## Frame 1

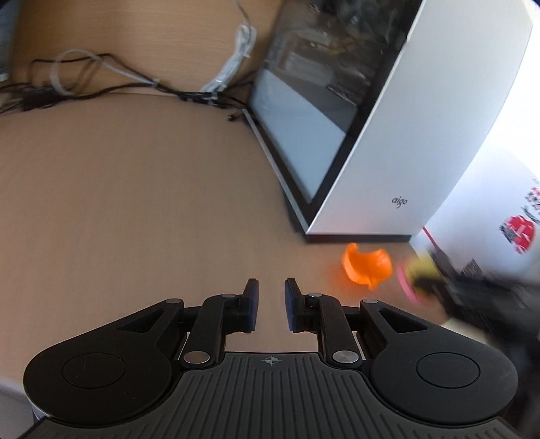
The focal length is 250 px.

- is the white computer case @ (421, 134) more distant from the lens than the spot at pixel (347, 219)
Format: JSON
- {"value": false}
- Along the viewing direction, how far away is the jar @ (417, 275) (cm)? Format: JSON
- {"value_cm": 29.1}
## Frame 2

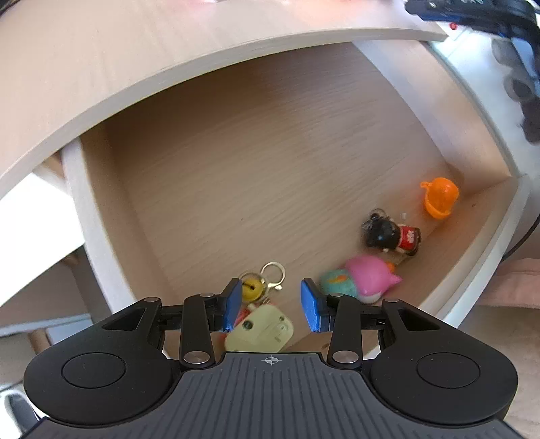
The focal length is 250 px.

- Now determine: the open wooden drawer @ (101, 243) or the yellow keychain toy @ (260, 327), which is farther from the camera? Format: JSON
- {"value": "yellow keychain toy"}
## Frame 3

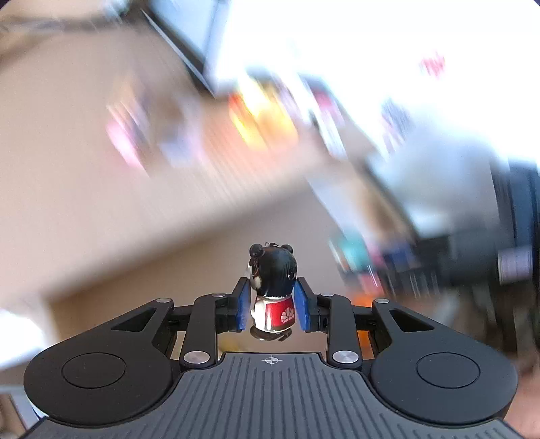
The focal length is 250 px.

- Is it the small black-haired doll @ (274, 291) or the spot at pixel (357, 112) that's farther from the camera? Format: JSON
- {"value": "spot at pixel (357, 112)"}
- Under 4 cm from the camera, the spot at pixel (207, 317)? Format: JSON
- {"value": false}
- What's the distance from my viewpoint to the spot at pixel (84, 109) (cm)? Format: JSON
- {"value_cm": 18.5}
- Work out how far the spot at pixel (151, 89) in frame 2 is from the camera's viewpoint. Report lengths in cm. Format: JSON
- {"value_cm": 12.4}
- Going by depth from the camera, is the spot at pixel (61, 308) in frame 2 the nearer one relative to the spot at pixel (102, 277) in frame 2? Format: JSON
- {"value": false}
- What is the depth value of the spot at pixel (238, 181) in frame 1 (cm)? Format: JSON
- {"value_cm": 31.4}
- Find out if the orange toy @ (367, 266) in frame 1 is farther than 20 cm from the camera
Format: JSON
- {"value": true}
